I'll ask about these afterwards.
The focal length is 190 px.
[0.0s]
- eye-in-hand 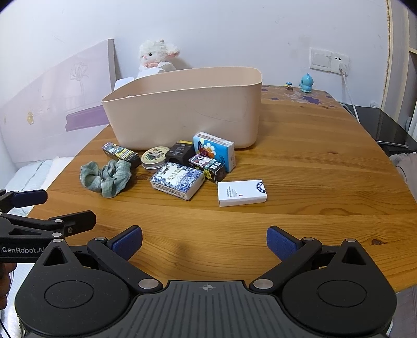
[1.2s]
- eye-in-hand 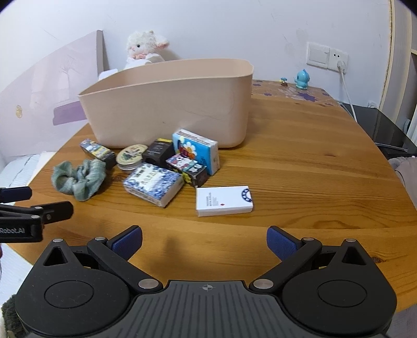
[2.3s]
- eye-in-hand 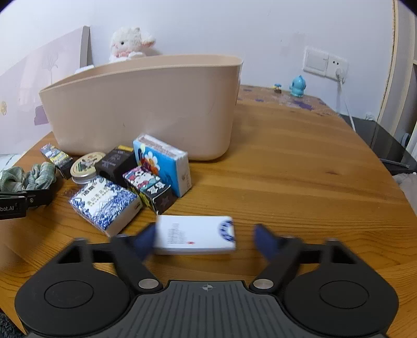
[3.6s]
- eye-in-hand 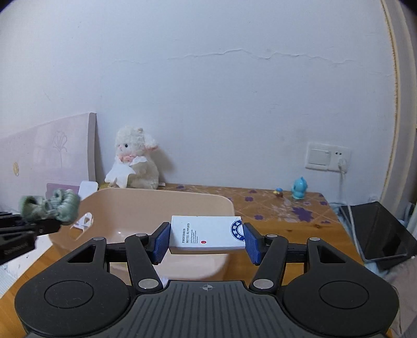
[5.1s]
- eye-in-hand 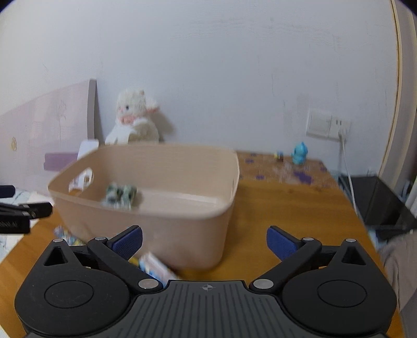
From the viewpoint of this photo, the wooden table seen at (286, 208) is 390 millimetres away.
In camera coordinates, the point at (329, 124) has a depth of 548 millimetres.
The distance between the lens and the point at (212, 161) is 372 millimetres.
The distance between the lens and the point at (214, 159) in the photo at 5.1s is 368 millimetres.
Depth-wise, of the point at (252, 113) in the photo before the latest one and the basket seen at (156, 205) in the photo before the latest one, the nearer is the basket seen at (156, 205) in the photo before the latest one.
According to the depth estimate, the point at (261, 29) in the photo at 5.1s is 441 millimetres from the camera.
